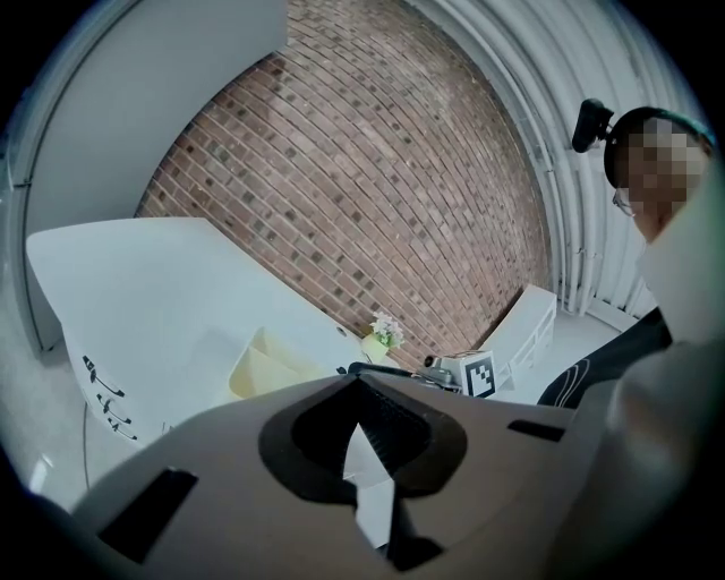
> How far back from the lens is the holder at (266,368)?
7.1 inches
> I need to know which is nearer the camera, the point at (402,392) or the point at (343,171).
The point at (402,392)
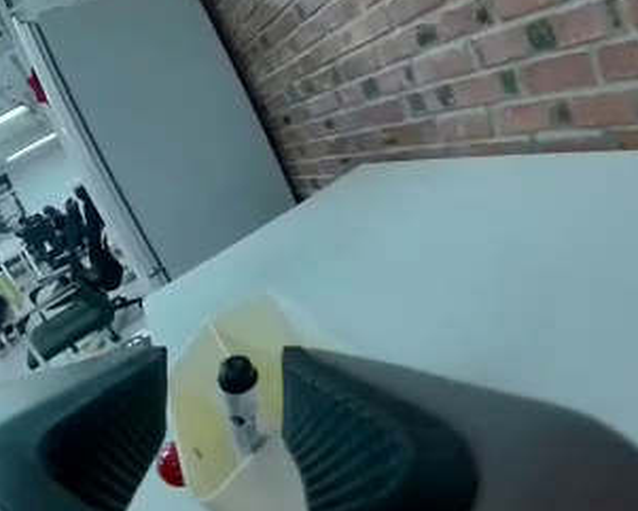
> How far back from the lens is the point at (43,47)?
19.9 inches
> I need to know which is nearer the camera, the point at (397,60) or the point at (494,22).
The point at (494,22)
